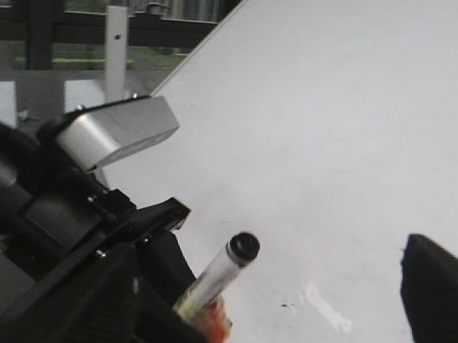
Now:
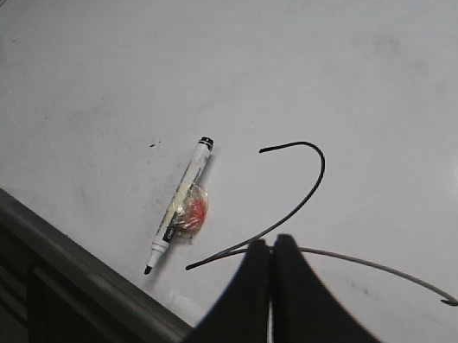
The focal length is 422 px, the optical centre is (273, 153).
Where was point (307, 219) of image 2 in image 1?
out of view
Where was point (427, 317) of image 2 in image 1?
out of view
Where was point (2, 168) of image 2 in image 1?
hidden
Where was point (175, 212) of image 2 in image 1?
out of view
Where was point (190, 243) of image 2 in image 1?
out of view
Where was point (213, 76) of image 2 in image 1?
[383, 242]
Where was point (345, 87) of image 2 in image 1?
out of view
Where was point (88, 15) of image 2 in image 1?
[267, 99]
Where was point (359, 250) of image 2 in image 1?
out of view
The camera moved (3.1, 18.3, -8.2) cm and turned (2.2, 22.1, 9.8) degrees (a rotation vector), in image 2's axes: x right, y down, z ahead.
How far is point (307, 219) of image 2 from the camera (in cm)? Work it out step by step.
In image 1: out of view, so can't triangulate
Depth by eye: about 35.7 cm
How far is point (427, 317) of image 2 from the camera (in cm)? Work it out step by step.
In image 1: out of view, so can't triangulate
Depth by eye: about 28.8 cm
